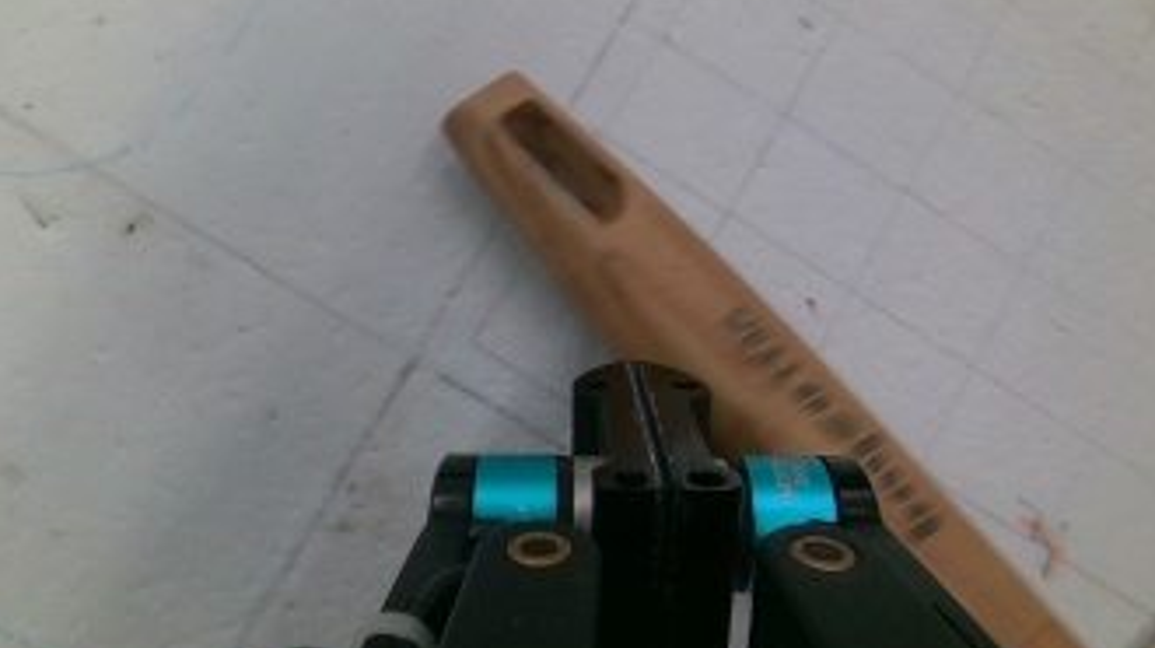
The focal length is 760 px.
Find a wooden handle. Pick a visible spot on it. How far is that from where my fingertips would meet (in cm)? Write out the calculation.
Where the fingertips would meet: at (625, 441), depth ~ 11.4 cm
Wooden handle: at (677, 313), depth ~ 9.5 cm
Ahead = object depth - fingertip depth = 9.5 - 11.4 = -1.9 cm
Right of the fingertips ~ 0.5 cm
Down from the fingertips ~ -1.7 cm
Distance = sqrt(ahead**2 + right**2 + down**2) = sqrt((-1.9)**2 + 0.5**2 + (-1.7)**2) = 2.6 cm
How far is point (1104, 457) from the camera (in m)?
0.125
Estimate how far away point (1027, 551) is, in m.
0.123
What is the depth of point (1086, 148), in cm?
12.9
